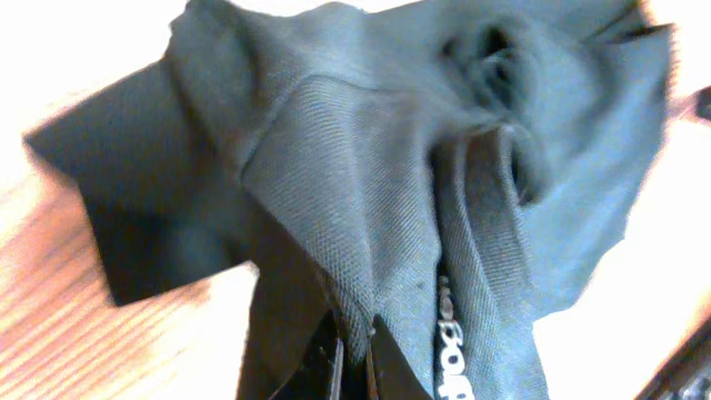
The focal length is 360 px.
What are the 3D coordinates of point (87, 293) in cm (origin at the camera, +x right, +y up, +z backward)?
(-12.2, -4.2, -16.2)

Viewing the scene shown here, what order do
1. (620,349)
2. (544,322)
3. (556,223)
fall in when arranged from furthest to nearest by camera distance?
1. (620,349)
2. (544,322)
3. (556,223)

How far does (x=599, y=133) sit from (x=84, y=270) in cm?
31.6

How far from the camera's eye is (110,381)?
17.3 centimetres

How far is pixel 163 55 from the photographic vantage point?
0.15 m

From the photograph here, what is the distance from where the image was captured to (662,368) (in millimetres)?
406

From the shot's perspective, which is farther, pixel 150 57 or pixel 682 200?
pixel 682 200

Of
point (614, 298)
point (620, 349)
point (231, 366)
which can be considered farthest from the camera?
point (620, 349)

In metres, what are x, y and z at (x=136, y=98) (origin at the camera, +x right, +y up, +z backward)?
(-0.091, 0.042, -0.147)

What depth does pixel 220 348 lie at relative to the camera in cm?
19.3

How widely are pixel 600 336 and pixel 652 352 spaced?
110 mm

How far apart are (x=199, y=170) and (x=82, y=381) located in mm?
119

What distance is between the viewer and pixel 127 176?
0.484 feet

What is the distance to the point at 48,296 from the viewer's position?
15.7 cm

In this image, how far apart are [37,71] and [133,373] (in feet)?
0.47

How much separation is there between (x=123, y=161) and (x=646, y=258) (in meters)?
0.44

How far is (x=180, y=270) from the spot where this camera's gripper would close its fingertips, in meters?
0.11

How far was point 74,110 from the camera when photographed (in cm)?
14.4

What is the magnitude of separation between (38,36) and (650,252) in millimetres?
480

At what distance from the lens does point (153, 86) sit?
148mm

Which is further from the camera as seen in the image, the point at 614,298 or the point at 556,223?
the point at 614,298

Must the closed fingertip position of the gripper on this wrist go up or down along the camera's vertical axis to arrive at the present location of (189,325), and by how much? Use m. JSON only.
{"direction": "down", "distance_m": 0.030}

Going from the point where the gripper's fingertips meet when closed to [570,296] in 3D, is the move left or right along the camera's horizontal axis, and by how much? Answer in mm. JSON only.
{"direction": "right", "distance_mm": 178}

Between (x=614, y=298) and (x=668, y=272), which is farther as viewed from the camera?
(x=668, y=272)

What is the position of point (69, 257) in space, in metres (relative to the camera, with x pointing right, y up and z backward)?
(-0.126, -0.025, -0.157)

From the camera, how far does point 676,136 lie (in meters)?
0.33

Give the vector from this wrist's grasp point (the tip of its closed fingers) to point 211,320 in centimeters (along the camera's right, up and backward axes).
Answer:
(-7.5, -2.9, -9.3)
